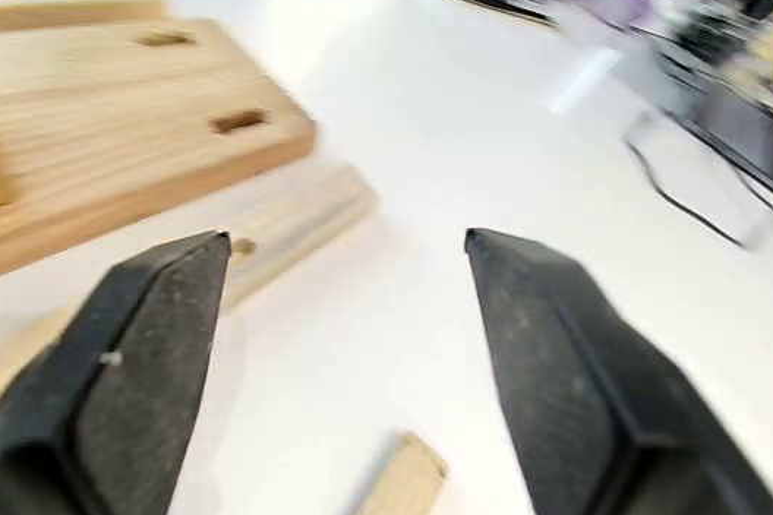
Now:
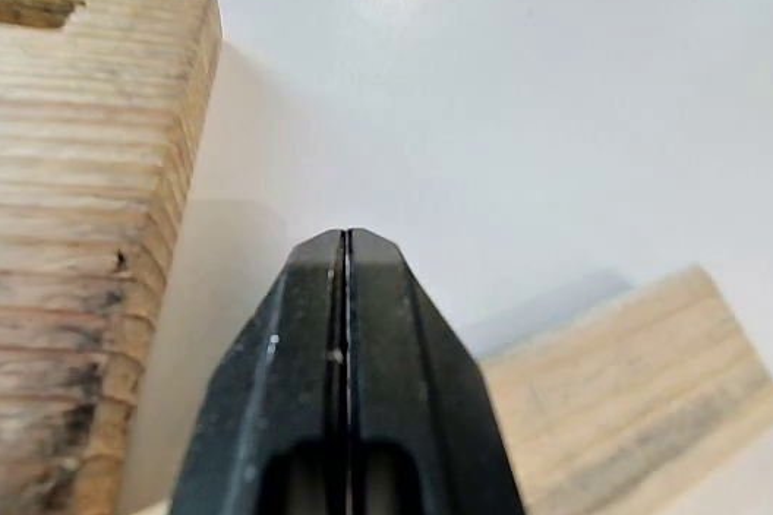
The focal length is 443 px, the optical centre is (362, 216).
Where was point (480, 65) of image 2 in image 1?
[320, 133]
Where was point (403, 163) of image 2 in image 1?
[281, 174]
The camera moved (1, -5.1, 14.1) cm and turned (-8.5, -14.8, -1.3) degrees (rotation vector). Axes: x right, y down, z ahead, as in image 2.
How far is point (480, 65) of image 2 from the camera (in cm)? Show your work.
In image 1: (320, 133)
Lens distortion: small
Without the rotation = (320, 133) rotated by (8.5, 14.8, 1.3) degrees = (439, 61)
Shift in x = 439 - 480 = -41 px
Pixels from centre = 439 - 362 = 77 px
Depth = (focal length * move right - pixels from centre * move ahead) / shift = (443 * 1 - 77 * 14.1) / (-41) = (443 - 1085.7) / (-41) = -642.7 / (-41) = 15.7 cm
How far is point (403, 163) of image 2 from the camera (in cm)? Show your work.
In image 1: (281, 174)
Lens distortion: small
Without the rotation = (281, 174) rotated by (8.5, 14.8, 1.3) degrees = (398, 106)
Shift in y = 106 - 163 = -57 px
Pixels from centre = 106 - 216 = -110 px
Depth = (focal length * move down - pixels from centre * move ahead) / shift = (443 * (-5.1) - (-110) * 14.1) / (-57) = (-2259.3 - (-1551)) / (-57) = -708.3 / (-57) = 12.4 cm
